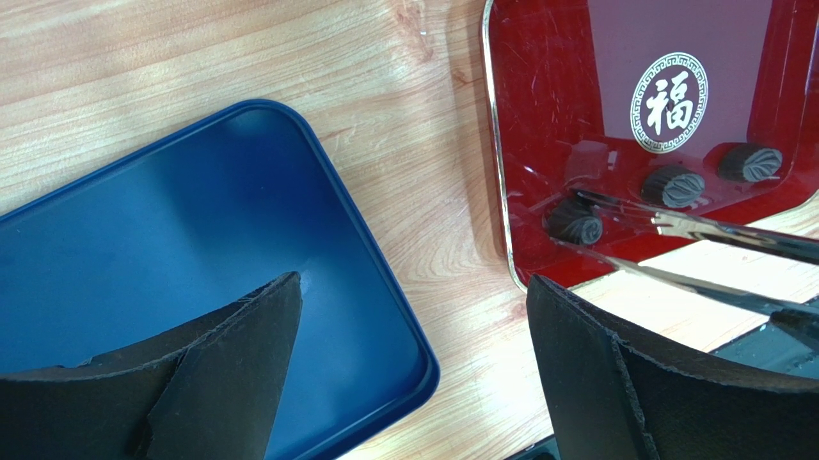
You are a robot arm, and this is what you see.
Would taping a card over the left half of the image leave the red tray at (539, 115) mostly uncovered?
Answer:
yes
Sliding the camera sideways to get the red tray at (539, 115) out of the shot quickest, which way should it move, right or left?
Answer:
left
Which direction, left or right, do you sweep the blue lid at (193, 249) to get it farther from the gripper, as the camera sees it?
Answer:
left
If the image were flipped top to bottom before planning, on which side, right or left, would the blue lid at (193, 249) appear?
Answer:
left
